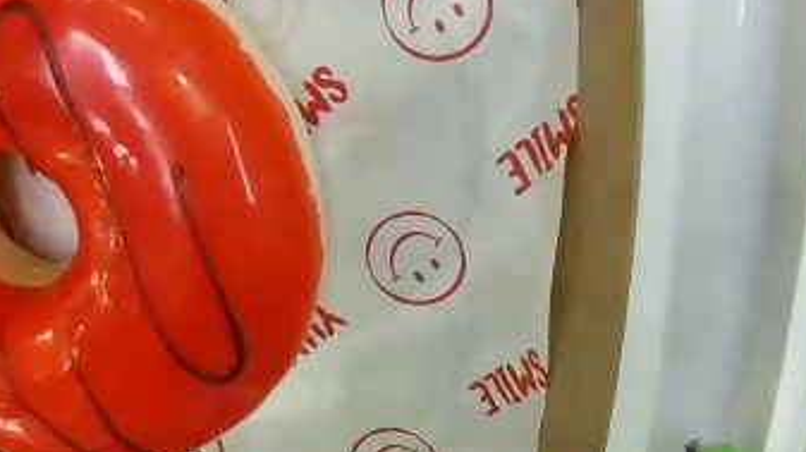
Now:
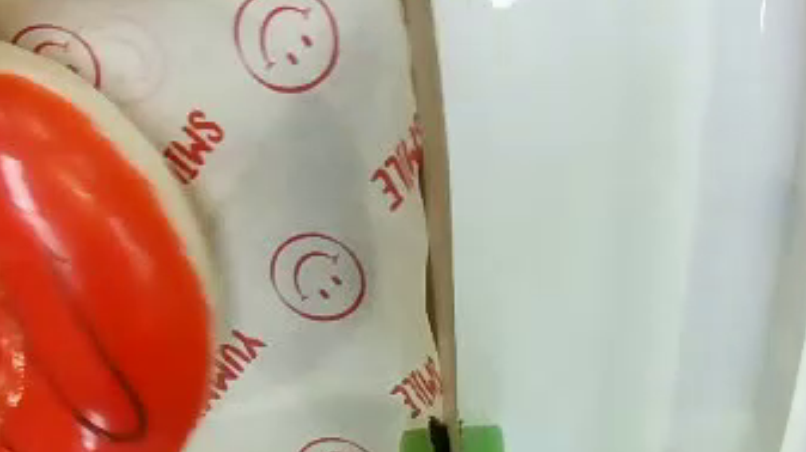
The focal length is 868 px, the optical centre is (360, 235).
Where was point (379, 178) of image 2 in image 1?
moved
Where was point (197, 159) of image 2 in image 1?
moved
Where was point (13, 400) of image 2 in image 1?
moved
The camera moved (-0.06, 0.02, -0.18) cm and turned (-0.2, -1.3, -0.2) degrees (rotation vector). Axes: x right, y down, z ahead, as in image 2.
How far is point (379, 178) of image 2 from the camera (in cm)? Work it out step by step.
Match in image 1: it moved, so can't triangulate
Depth by eye ≈ 14.6 cm
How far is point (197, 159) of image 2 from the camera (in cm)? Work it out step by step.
Match in image 1: it moved, so can't triangulate
Depth by eye ≈ 14.5 cm
